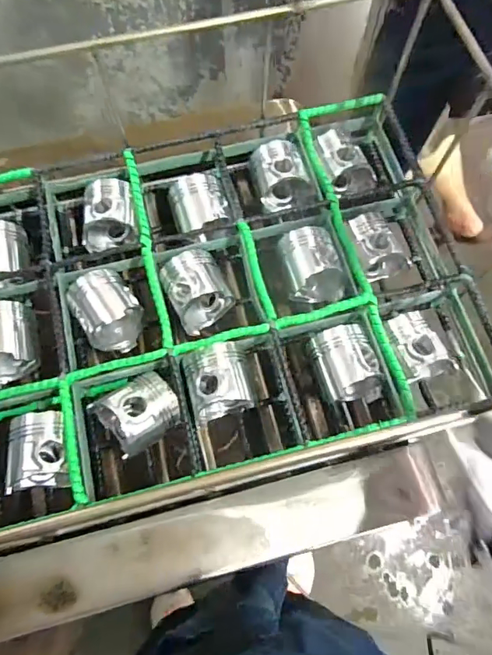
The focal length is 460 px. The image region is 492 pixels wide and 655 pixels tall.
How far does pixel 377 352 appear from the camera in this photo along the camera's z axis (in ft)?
1.958

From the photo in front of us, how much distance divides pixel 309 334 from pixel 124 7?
0.898 m

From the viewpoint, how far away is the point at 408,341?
1.953 ft

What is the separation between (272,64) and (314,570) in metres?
1.320

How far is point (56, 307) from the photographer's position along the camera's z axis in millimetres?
587

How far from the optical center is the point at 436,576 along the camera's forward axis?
1.148m

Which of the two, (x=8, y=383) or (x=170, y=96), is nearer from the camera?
(x=8, y=383)

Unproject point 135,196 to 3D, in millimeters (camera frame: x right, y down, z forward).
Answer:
(-152, -181, 639)

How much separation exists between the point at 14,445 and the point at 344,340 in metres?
0.422

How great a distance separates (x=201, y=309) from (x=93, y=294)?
0.148 m

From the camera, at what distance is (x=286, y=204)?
71.9 cm

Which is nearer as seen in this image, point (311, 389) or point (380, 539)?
point (311, 389)

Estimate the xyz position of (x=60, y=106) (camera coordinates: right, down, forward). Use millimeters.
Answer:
(-425, -507, 1058)

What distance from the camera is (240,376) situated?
58.5 centimetres

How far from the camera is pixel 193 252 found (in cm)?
64.5

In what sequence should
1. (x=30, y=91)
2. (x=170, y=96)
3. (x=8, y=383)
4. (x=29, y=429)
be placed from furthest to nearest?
(x=170, y=96), (x=30, y=91), (x=8, y=383), (x=29, y=429)

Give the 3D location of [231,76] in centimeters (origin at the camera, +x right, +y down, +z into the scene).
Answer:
(-3.8, -66.2, 121.8)

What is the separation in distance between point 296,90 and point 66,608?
1286 mm

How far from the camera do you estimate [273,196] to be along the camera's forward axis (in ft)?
2.365

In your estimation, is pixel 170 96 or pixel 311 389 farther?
pixel 170 96

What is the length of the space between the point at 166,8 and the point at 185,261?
0.779 m

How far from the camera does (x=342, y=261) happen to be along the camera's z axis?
639 mm

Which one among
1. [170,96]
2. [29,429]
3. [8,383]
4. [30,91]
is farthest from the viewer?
[170,96]
